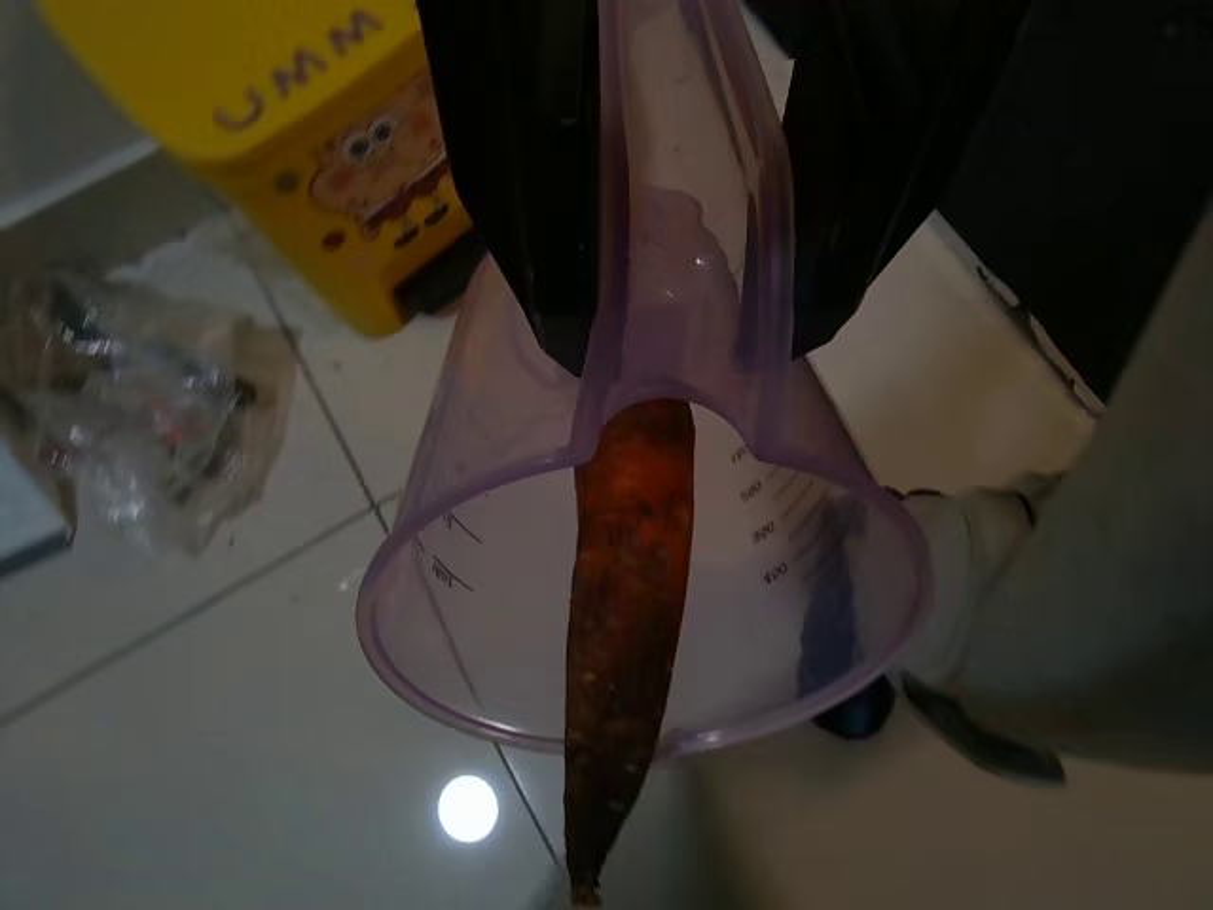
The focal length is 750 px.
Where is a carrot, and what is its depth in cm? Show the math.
Position in the image: (637, 482)
Opposite edges: (567, 650), (673, 655)
Span in the image = sqrt((673 - 567)^2 + (655 - 650)^2) = 106 px
Actual span ≈ 1.5 cm
Distance = focal length * actual span / span in the image = 750 * 1.5 / 106 = 10.6 cm
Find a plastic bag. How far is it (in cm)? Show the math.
Position in the image: (148, 397)
Opposite edges: (97, 512), (163, 300)
Span in the image = sqrt((163 - 97)^2 + (512 - 300)^2) = 222 px
Actual span ≈ 17.6 cm
Distance = focal length * actual span / span in the image = 750 * 17.6 / 222 = 59.5 cm
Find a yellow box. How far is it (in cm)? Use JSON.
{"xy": [292, 103], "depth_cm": 41.2}
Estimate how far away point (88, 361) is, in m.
0.58
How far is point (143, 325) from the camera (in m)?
0.58
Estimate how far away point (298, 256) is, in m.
0.52
